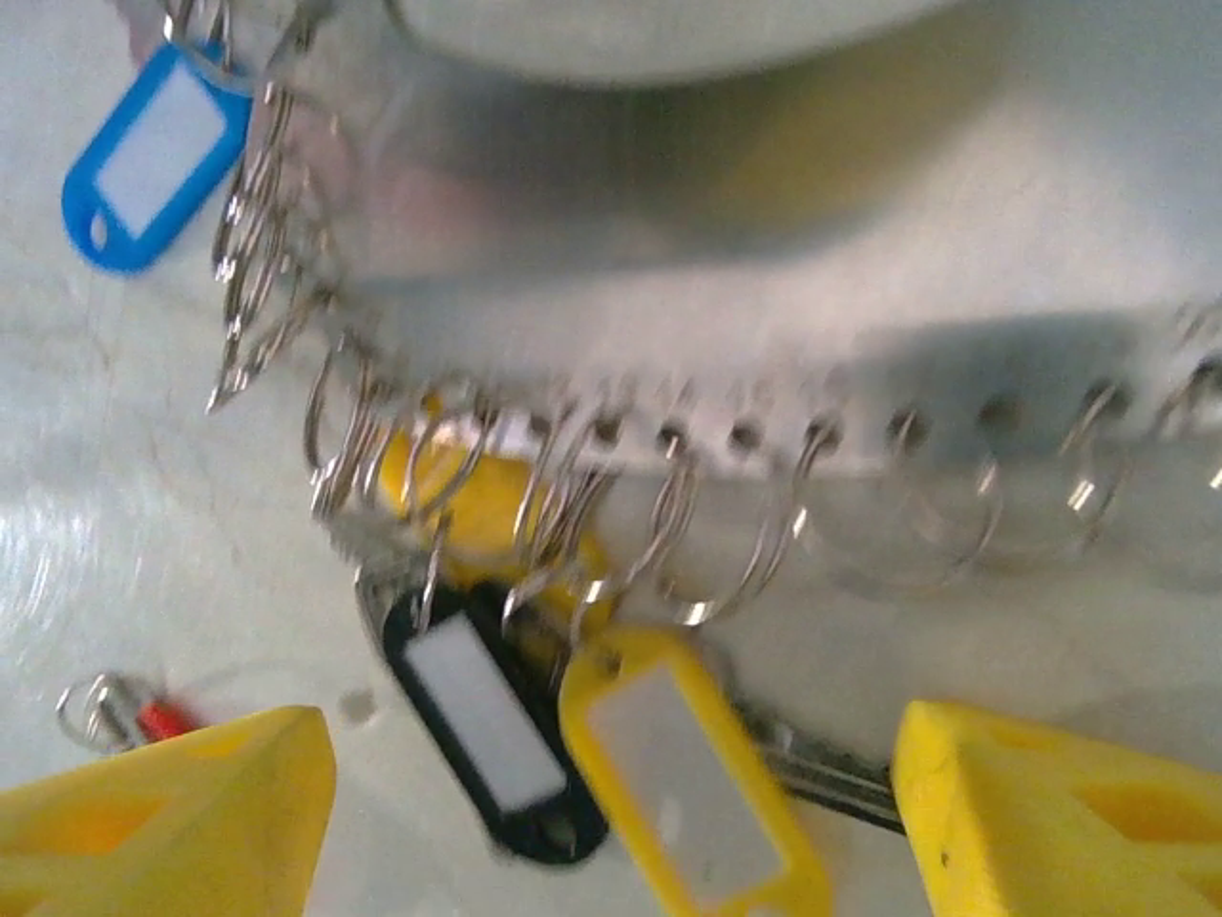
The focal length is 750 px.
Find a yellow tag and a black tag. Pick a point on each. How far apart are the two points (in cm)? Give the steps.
Yellow tag: at (673, 768), depth ≈ 10.3 cm
Black tag: at (485, 707), depth ≈ 11.6 cm
Offset in the image plane ≈ 2.8 cm
Depth offset = 11.6 - 10.3 = 1.3 cm
Straight-line distance = √(offset in the image plane² + depth offset²) = √(2.8² + 1.3²) = 3.1 cm
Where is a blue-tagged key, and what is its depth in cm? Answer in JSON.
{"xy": [172, 138], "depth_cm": 13.4}
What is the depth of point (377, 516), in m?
0.125
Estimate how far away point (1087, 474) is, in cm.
8.3
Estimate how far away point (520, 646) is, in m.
0.115
